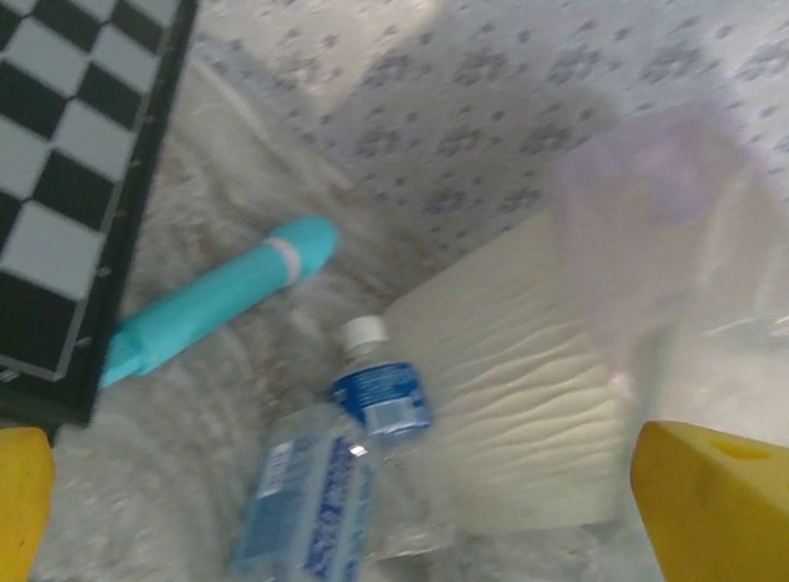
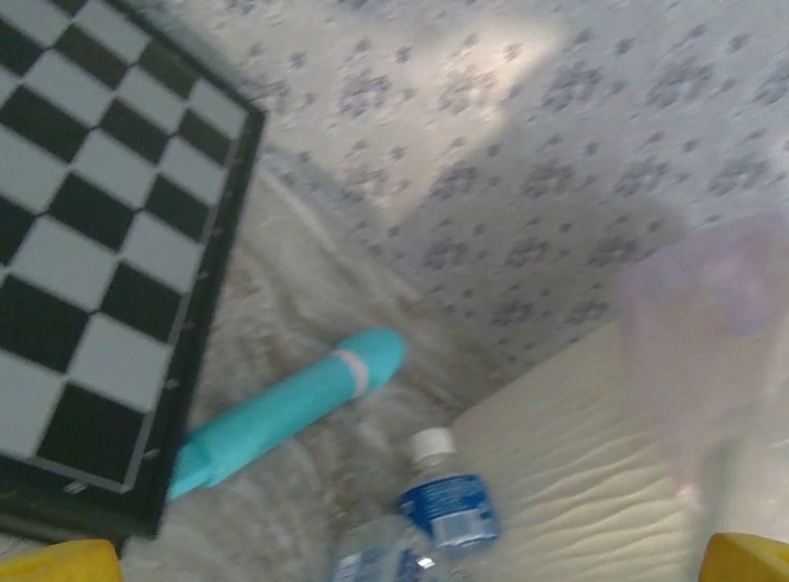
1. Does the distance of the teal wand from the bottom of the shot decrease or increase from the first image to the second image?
decrease
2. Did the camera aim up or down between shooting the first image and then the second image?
up
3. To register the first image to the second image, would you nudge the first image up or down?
down
